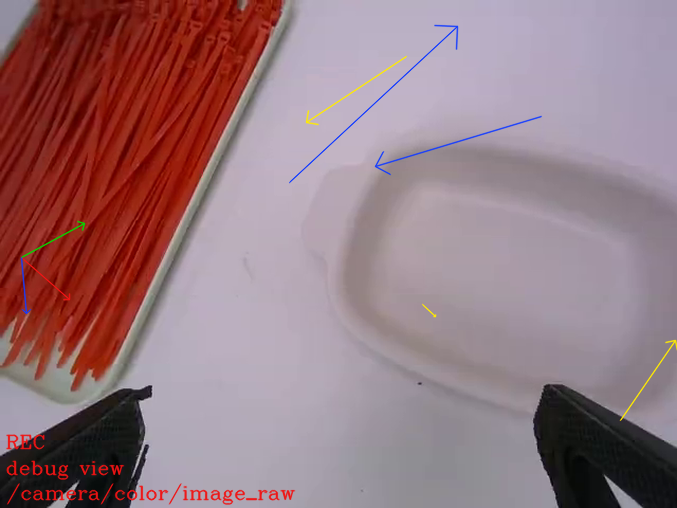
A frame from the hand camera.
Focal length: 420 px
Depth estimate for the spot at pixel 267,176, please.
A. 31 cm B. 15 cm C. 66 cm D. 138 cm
A. 31 cm
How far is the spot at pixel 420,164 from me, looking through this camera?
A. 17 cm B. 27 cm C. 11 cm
B. 27 cm
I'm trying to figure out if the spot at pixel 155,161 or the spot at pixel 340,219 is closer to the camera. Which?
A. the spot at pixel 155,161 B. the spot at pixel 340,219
B. the spot at pixel 340,219
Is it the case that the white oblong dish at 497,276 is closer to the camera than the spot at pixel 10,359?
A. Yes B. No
A. Yes
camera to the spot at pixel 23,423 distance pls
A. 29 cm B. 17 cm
A. 29 cm
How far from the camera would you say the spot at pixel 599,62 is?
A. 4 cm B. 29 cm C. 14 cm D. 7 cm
B. 29 cm
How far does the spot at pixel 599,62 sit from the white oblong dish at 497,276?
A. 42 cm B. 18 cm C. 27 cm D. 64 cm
B. 18 cm
